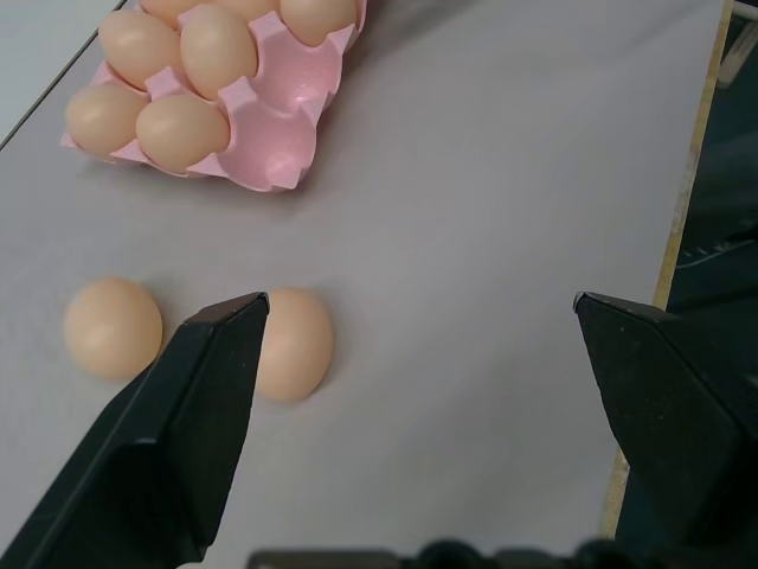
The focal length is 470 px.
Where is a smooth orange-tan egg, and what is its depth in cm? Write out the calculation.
Position in the image: (101, 113)
Endpoints: (67, 106), (135, 130)
Size in the image = sqrt((135 - 67)^2 + (130 - 106)^2) = 72 px
Physical size: about 3.7 cm
Depth = focal length * physical size / size in the image = 470 * 3.7 / 72 = 24.2 cm
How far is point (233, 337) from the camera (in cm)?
8.0
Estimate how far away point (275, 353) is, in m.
0.183
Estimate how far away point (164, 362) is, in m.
0.068
